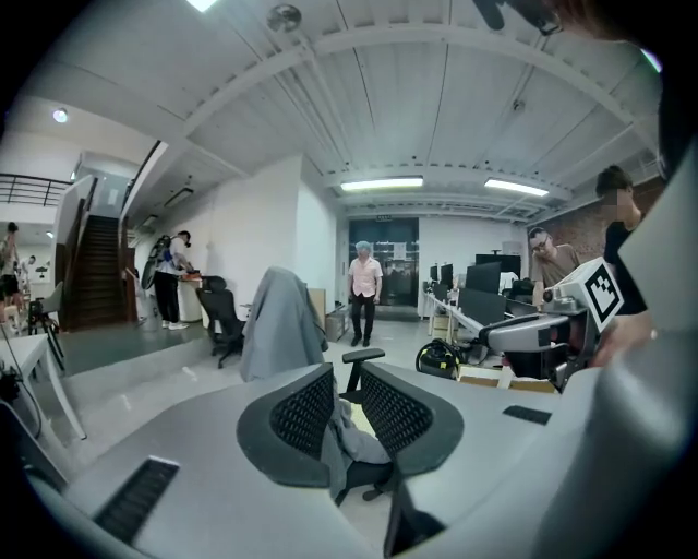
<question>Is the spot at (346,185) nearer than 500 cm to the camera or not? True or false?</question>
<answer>true</answer>
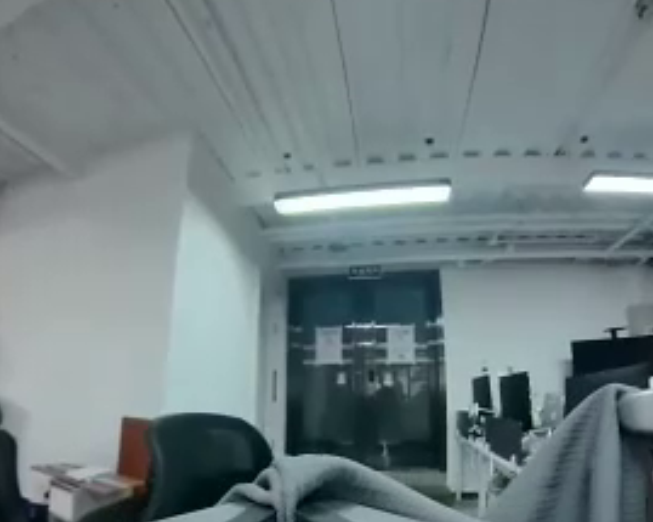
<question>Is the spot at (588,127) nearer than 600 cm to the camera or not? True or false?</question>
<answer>true</answer>
